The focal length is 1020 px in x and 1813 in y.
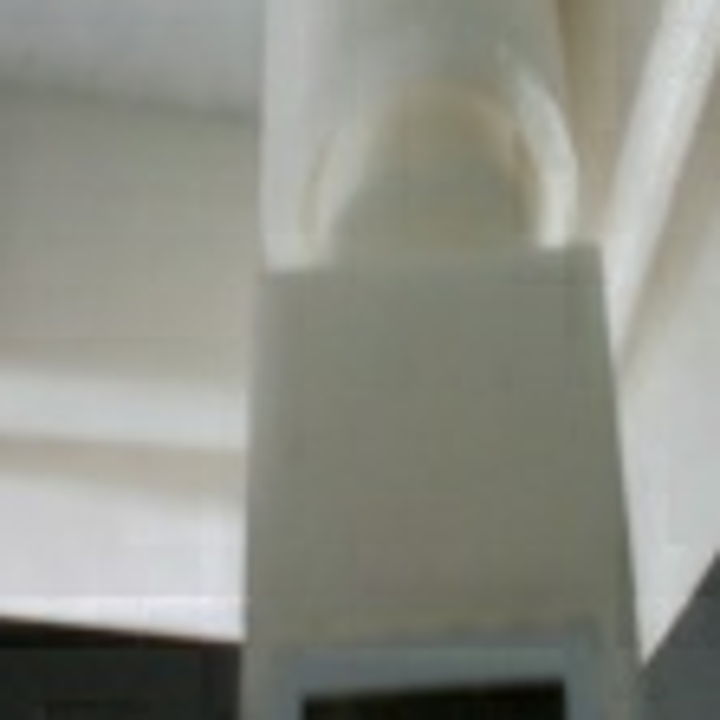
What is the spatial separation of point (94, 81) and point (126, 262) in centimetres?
1.6

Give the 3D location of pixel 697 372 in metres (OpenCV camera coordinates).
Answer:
(0.041, 0.001, 0.125)

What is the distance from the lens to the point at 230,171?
134 mm

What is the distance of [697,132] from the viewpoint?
10.6cm

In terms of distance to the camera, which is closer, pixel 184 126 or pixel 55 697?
pixel 184 126

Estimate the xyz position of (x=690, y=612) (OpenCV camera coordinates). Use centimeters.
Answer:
(6.7, 2.9, 21.0)

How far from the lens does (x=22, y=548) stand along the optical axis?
0.14 m

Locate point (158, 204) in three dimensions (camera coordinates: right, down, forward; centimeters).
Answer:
(-2.6, -1.1, 13.0)

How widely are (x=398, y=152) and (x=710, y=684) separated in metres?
0.16

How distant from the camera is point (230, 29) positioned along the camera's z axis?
0.425 feet

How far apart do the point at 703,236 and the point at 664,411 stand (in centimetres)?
1.9

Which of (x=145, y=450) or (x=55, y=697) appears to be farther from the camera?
(x=55, y=697)

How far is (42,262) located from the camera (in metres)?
0.12

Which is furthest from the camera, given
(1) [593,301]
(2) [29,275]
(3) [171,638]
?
(3) [171,638]

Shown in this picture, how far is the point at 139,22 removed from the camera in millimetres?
129

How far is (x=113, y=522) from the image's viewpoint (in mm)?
134

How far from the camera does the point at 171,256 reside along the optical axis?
0.13 m

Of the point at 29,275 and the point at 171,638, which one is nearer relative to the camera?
the point at 29,275

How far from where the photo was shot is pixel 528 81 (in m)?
0.09

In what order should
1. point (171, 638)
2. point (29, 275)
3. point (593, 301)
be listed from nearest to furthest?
point (593, 301) < point (29, 275) < point (171, 638)

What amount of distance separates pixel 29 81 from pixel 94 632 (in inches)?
3.62

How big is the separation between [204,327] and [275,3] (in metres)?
0.03

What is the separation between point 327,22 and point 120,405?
1.58 inches
